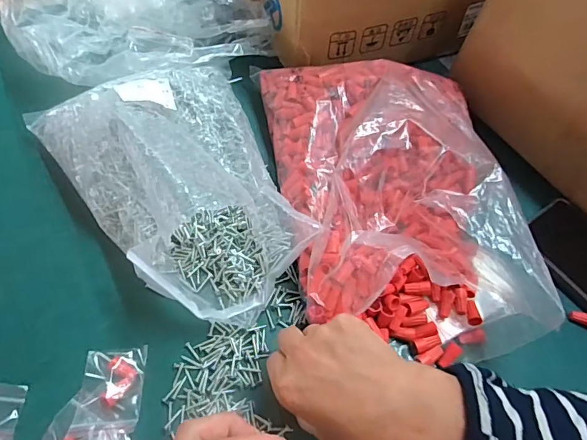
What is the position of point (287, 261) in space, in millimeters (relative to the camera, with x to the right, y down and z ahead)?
(-5, 36, 384)

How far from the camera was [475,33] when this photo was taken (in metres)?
0.474

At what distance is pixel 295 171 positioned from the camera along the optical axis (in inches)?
16.52

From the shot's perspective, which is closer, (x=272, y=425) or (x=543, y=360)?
(x=272, y=425)

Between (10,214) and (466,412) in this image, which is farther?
(10,214)

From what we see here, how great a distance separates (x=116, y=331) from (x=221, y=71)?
302 millimetres

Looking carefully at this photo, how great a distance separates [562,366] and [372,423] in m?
0.213

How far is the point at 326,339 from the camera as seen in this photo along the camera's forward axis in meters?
0.297

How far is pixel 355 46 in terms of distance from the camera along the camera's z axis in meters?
0.503

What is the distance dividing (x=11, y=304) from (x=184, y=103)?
0.234m

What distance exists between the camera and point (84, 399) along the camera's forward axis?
34.0 centimetres

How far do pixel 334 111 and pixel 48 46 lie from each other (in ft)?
0.968

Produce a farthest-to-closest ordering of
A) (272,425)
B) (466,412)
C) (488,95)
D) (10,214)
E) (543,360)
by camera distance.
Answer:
(488,95)
(10,214)
(543,360)
(272,425)
(466,412)

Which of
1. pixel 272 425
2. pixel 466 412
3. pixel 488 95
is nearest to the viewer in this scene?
pixel 466 412

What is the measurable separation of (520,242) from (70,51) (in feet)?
1.531

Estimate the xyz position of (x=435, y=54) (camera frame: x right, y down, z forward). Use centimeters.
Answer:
(18.7, -21.8, 58.5)

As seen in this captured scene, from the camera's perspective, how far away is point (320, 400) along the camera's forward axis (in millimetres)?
273

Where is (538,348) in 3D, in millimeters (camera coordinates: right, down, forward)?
(210, 110, 380)

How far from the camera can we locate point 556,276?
421 millimetres

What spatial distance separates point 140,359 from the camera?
359 mm

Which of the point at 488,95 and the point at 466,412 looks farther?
the point at 488,95

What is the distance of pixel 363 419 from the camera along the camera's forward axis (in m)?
0.264

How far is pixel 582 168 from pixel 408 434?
1.083ft
